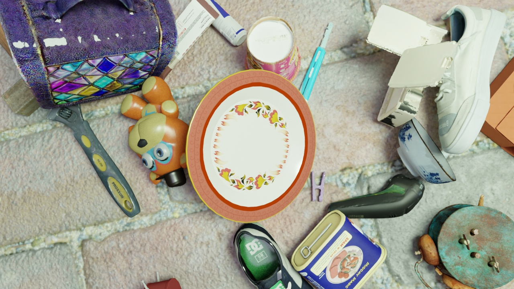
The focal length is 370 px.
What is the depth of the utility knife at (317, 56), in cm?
62.4
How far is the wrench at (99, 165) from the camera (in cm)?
62.2
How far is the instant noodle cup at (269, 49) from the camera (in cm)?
58.2
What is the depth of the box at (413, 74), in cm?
52.1
